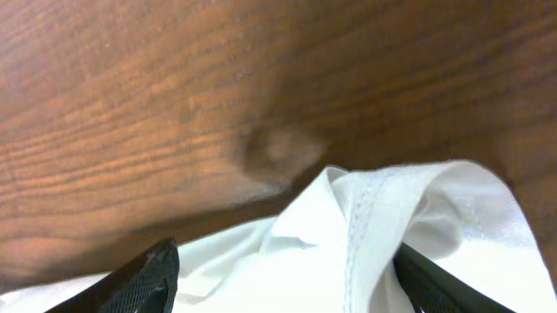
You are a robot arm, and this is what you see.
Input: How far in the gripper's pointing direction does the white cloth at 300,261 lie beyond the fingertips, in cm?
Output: Approximately 1.9cm.
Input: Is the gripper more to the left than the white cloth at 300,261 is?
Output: yep
